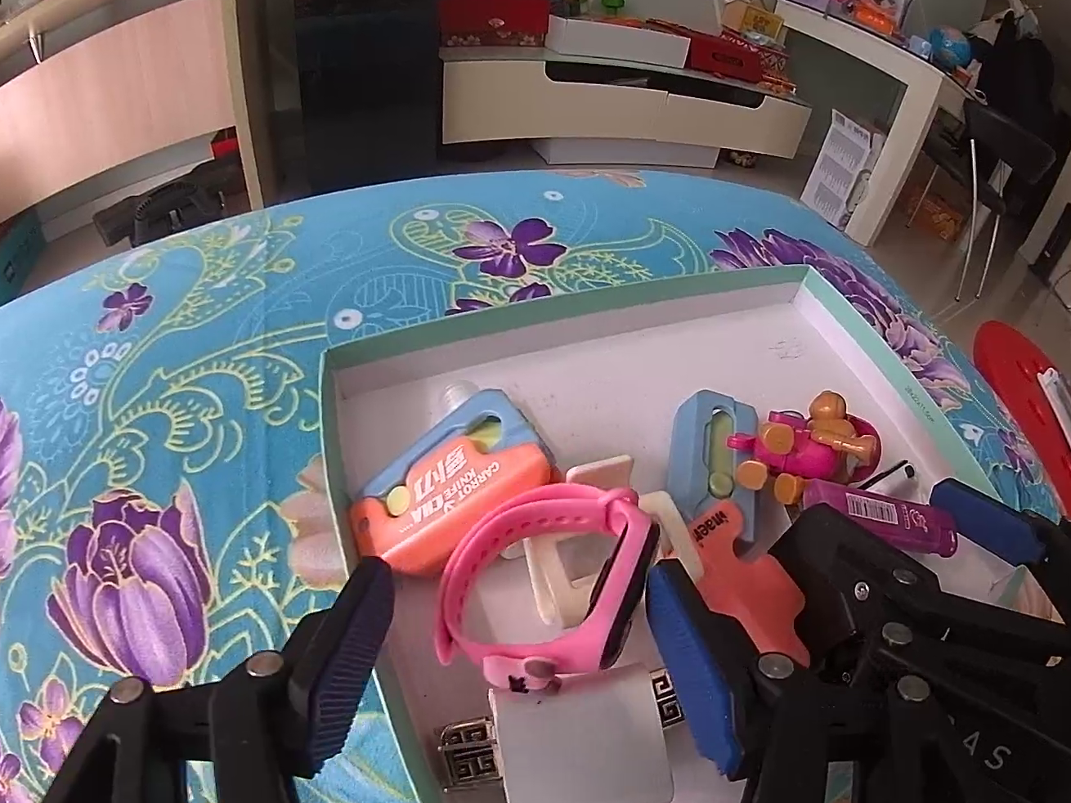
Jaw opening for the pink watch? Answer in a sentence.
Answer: The pink watch is roughly 48 mm across.
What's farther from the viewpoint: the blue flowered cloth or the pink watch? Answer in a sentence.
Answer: Of the blue flowered cloth and the pink watch, the more remote from the camera is the blue flowered cloth.
